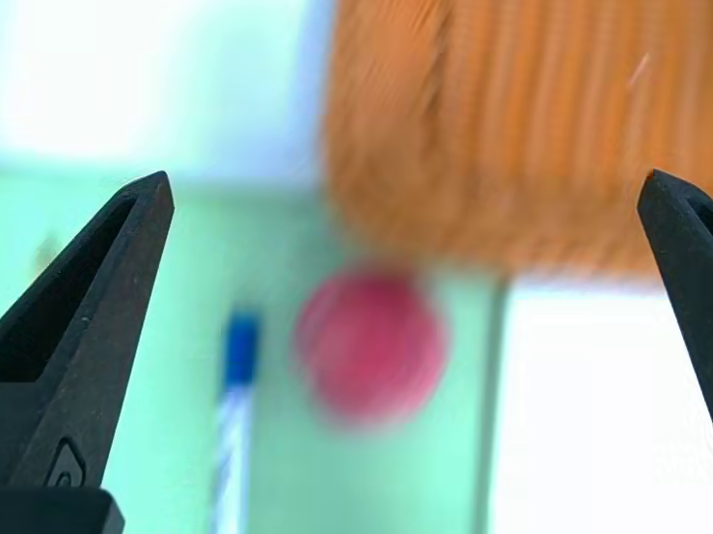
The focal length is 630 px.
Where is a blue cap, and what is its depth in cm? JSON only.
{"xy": [243, 322], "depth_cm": 32.4}
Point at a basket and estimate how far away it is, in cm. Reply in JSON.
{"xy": [552, 68], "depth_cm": 31.2}
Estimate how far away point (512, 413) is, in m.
0.304
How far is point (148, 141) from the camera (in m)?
0.349
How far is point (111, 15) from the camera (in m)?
0.367
